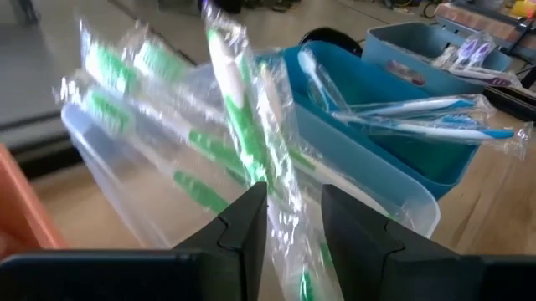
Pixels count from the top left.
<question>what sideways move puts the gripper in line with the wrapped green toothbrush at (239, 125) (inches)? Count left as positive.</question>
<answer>1</answer>
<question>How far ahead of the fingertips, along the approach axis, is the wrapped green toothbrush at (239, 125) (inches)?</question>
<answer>2</answer>
